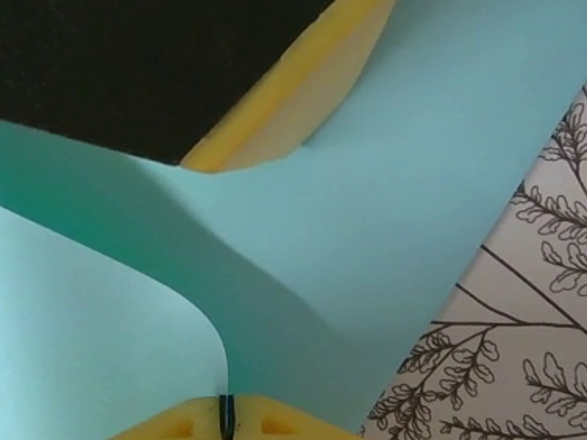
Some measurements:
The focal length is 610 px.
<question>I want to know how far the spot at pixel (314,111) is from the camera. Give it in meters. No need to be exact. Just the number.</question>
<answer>0.09</answer>
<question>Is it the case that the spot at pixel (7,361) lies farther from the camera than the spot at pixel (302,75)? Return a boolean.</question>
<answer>True</answer>
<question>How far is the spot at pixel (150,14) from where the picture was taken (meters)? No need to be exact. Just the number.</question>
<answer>0.06</answer>
